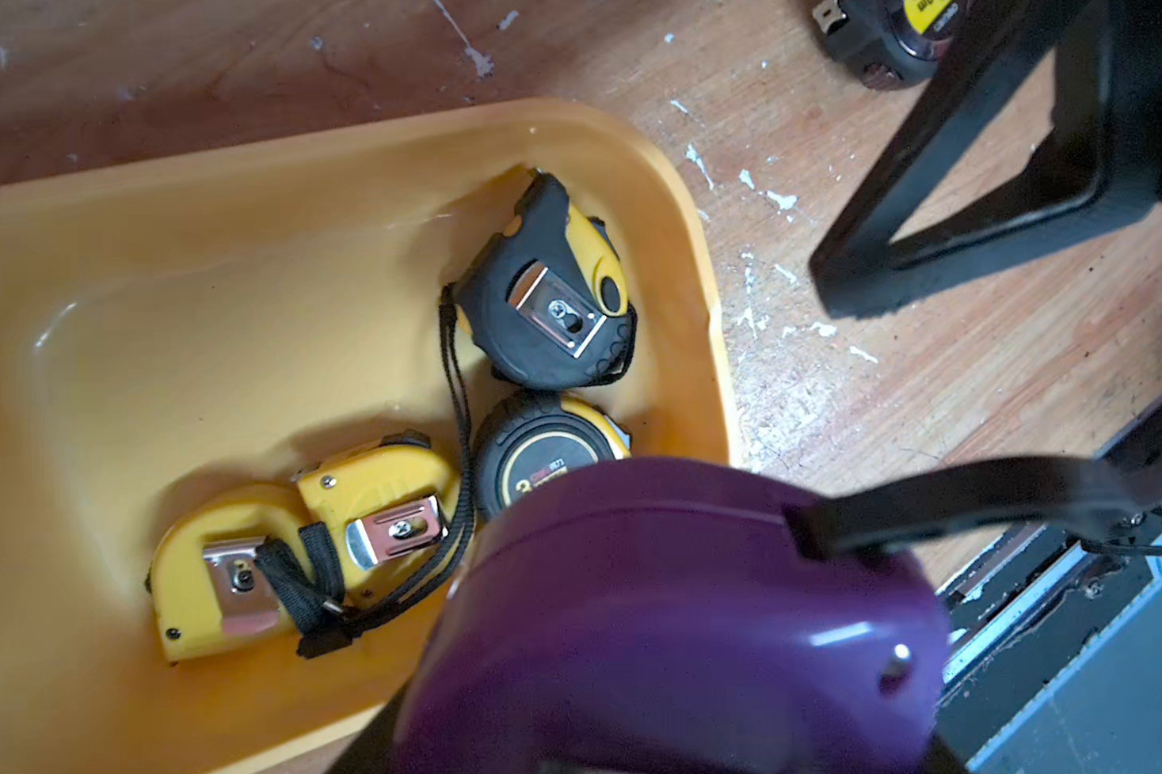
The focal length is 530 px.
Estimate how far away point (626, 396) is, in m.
0.245
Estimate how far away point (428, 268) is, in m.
0.219
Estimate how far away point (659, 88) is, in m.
0.237
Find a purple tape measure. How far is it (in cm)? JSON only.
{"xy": [665, 624], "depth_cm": 5.4}
